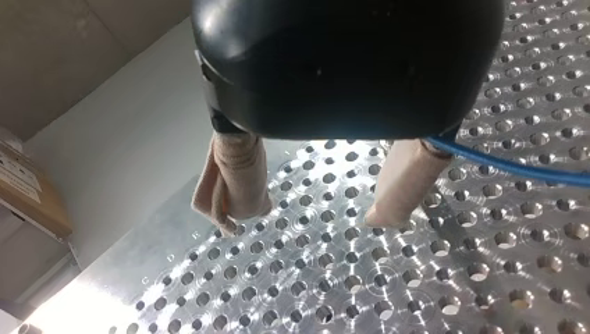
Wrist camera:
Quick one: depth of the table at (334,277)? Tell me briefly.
Around 8.4in.
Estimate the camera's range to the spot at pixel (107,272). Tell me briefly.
10.9in.
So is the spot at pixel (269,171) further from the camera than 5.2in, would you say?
Yes
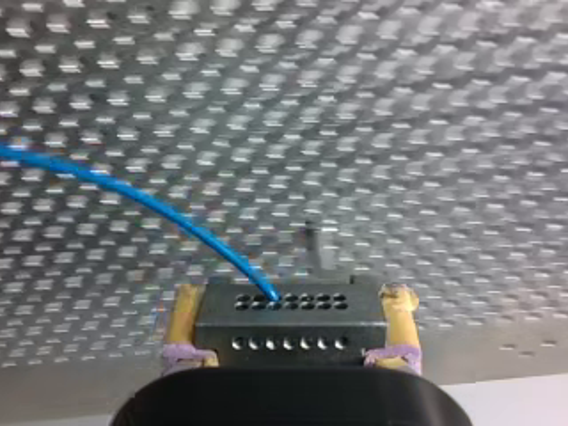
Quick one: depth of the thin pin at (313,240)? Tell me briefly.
Around 13.3in.
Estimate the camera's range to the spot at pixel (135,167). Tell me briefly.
12.1in.
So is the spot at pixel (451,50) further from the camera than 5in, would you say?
Yes
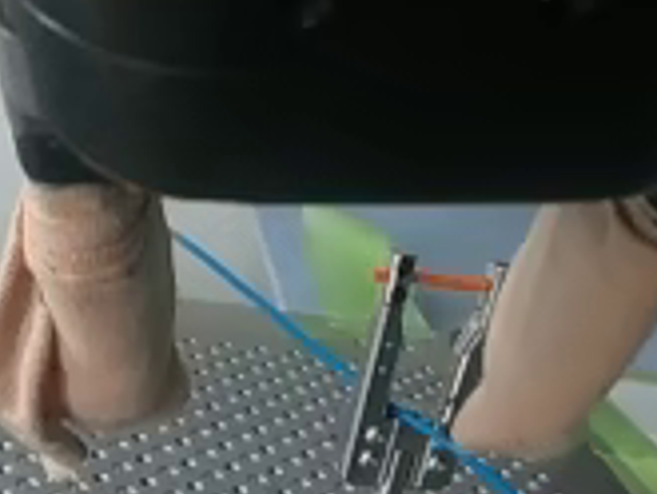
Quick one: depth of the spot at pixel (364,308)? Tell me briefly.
Around 30.1in.
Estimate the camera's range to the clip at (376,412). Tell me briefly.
12.2in.
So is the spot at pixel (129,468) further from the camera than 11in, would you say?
Yes
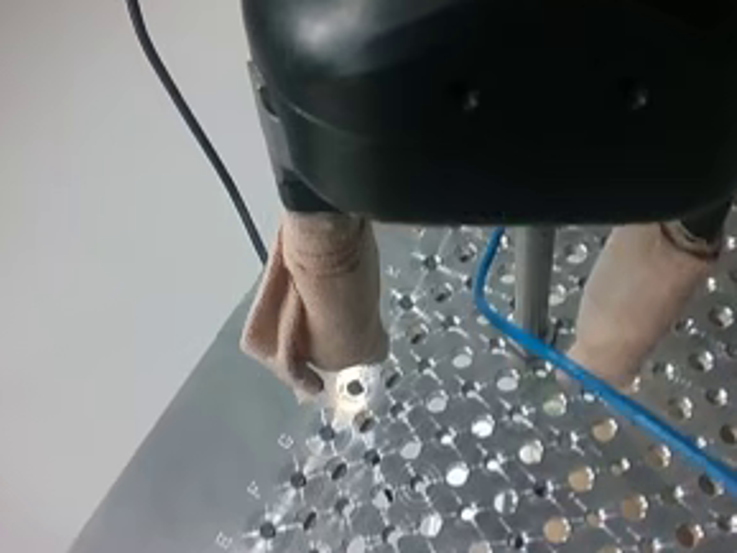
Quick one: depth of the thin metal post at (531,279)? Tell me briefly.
Around 9.4in.
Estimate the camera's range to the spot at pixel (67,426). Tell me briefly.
42.7in.
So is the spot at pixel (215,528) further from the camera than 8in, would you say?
Yes
